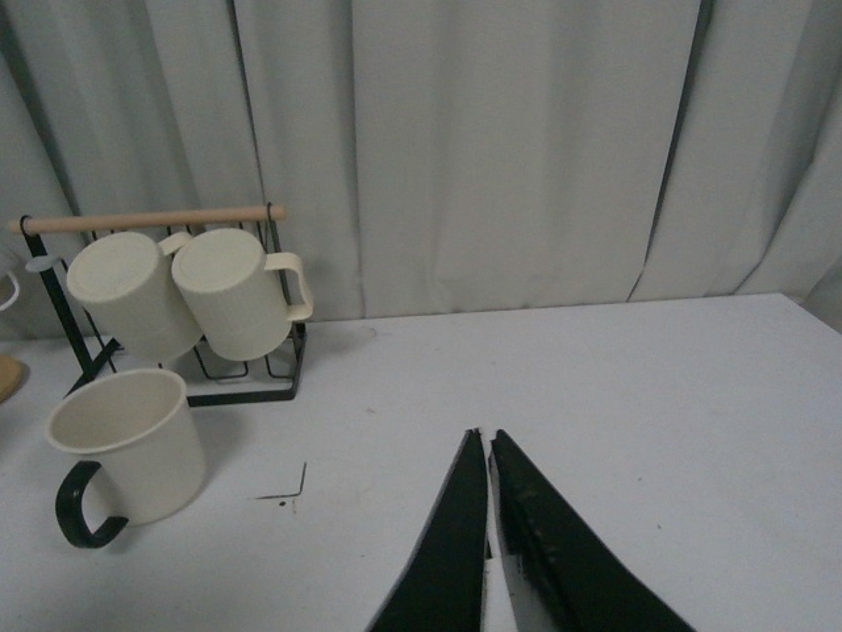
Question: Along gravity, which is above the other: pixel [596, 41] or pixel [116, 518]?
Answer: pixel [596, 41]

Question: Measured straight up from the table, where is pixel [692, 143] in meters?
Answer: approx. 0.216 metres

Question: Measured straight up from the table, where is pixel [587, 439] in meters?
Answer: approx. 0.000 metres

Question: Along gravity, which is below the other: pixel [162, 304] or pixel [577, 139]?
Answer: pixel [162, 304]

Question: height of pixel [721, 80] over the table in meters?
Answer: approx. 0.275 metres

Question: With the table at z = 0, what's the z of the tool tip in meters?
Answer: approx. 0.265 metres

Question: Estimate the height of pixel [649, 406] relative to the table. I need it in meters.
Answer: approx. 0.000 metres

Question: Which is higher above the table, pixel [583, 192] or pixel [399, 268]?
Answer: pixel [583, 192]

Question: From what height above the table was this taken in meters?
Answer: approx. 0.336 metres

